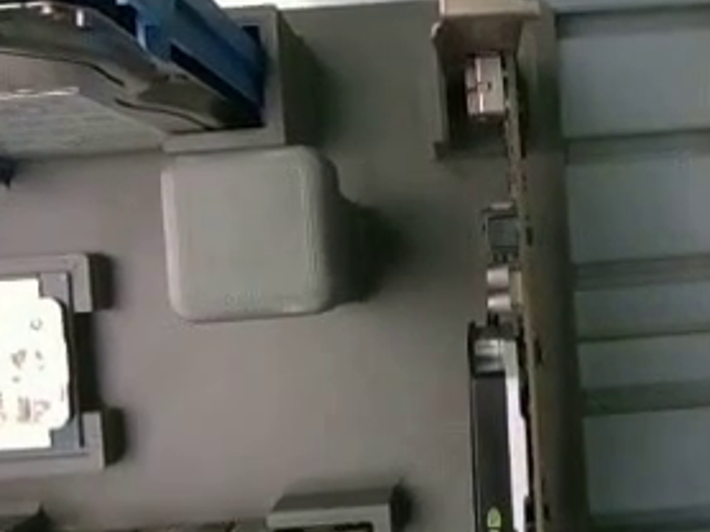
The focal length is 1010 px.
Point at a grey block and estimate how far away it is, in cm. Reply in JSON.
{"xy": [261, 231], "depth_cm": 17.1}
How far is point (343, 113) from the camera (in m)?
0.31
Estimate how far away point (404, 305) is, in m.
0.31
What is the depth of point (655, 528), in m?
0.32
